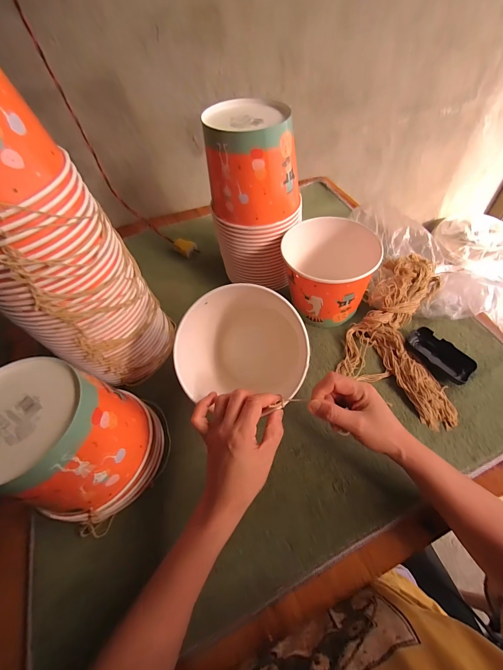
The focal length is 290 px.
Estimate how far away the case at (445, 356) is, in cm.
49.1
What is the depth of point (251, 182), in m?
0.45
